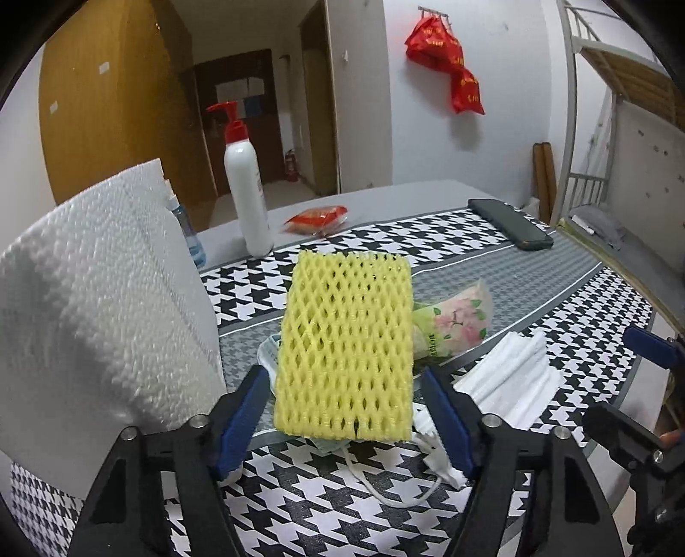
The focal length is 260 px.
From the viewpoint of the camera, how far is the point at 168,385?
78mm

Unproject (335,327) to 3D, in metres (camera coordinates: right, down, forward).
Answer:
(-0.005, 0.015, 0.136)

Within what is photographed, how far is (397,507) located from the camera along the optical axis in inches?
4.35

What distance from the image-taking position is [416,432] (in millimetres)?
144

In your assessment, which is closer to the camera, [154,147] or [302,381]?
[302,381]

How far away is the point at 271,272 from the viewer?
0.965ft

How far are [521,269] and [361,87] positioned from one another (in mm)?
1528

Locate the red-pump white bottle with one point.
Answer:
[246, 193]

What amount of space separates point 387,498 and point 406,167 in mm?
1449

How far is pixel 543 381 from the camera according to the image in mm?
148

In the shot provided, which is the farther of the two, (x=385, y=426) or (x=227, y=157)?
(x=227, y=157)

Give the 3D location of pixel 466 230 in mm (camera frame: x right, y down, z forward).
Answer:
(176, -98, 344)

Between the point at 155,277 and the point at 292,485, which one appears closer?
the point at 155,277

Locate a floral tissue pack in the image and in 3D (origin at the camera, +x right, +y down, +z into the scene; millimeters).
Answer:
(460, 319), at (70, 13, 148)

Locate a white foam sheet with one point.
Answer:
[99, 300]

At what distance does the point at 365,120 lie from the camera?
4.294 ft

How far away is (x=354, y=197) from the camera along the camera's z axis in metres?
0.47

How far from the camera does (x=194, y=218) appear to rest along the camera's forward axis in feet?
6.20

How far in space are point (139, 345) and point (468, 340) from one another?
0.16 meters

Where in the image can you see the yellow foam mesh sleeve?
[345, 343]

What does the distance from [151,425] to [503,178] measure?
2.12m
